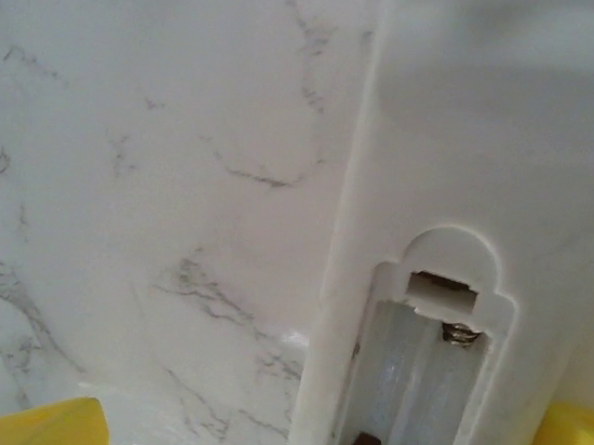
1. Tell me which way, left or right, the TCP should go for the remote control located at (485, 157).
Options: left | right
right
